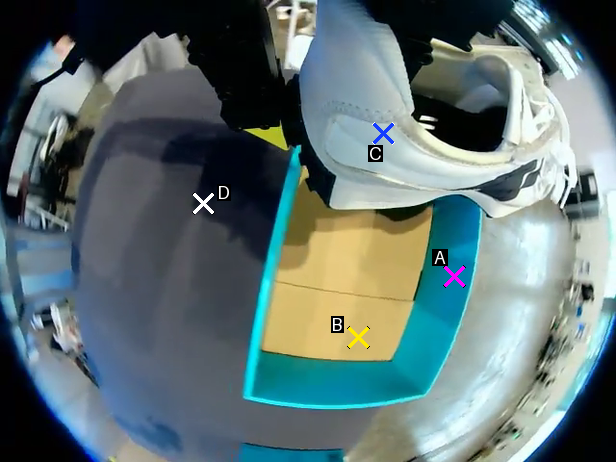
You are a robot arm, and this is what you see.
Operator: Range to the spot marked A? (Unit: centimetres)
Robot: 26.8 cm
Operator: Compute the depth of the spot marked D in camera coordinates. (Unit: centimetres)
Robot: 33.5 cm
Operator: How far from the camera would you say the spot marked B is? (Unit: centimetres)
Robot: 34.4 cm
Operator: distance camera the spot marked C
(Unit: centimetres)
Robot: 6.0 cm
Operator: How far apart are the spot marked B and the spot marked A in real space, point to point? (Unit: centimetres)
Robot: 21.1 cm
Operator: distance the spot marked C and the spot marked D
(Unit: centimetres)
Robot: 35.1 cm
